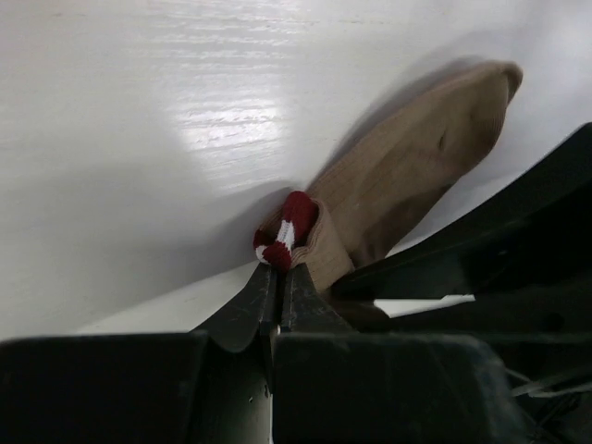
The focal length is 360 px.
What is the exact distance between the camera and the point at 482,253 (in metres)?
0.156

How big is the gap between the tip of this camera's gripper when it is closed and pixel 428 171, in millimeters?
88

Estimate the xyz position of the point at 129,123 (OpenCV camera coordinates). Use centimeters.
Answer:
(-4.8, -3.0, 10.3)

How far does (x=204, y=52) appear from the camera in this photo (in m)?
0.104

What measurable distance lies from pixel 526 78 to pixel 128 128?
0.199 m

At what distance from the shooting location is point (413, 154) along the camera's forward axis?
0.169 metres

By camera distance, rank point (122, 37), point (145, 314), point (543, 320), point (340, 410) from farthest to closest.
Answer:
1. point (145, 314)
2. point (543, 320)
3. point (122, 37)
4. point (340, 410)

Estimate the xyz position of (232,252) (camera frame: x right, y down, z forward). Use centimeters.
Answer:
(-2.7, 1.0, 14.7)

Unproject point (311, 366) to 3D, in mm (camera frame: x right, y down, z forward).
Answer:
(1, 12, 32)

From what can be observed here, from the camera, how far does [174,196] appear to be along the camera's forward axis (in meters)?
0.122

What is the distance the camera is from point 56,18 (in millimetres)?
83

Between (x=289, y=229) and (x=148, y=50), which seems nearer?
(x=148, y=50)

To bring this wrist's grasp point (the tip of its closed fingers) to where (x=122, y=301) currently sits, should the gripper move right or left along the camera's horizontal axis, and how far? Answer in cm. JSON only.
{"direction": "left", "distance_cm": 5.9}

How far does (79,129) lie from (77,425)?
90 mm

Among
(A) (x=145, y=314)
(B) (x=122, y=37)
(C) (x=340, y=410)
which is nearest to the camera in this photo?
(C) (x=340, y=410)

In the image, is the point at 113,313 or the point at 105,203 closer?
the point at 105,203

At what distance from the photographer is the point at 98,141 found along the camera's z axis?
0.101m

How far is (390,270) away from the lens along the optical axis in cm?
16.2

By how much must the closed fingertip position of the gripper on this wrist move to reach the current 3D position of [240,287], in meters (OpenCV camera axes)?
(-0.020, 0.010, 0.010)

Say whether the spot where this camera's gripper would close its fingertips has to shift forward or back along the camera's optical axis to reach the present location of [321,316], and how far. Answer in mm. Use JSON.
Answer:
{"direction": "back", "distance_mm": 64}

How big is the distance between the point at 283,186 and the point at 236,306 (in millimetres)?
62

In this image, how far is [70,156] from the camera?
9.9 centimetres

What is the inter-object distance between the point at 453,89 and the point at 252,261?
113 millimetres

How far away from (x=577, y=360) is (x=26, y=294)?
18.7 cm

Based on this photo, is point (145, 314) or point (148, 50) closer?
point (148, 50)

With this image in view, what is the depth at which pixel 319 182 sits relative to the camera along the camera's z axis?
0.151 meters

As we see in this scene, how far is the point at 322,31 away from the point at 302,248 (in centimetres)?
7.7
